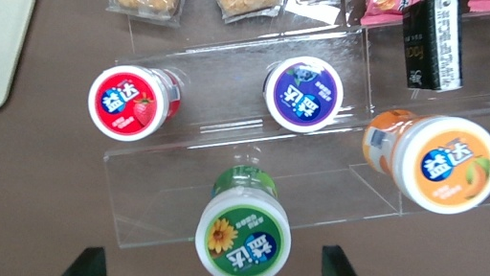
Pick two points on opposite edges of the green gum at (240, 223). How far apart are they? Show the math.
Actual size ≈ 5.4 cm
Edge pixels: (204, 209), (291, 244)
Size in pixels = √((291 − 204)² + (244 − 209)²) = 94 px
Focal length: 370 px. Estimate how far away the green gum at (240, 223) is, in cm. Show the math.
Depth = focal length × actual size ÷ size in pixels = 370 × 5.4 ÷ 94 = 21.3 cm
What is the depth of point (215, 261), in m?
0.212
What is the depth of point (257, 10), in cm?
38.4
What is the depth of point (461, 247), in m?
0.450
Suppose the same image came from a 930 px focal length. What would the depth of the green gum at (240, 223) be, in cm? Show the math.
Depth = focal length × actual size ÷ size in pixels = 930 × 5.4 ÷ 94 = 53.4 cm
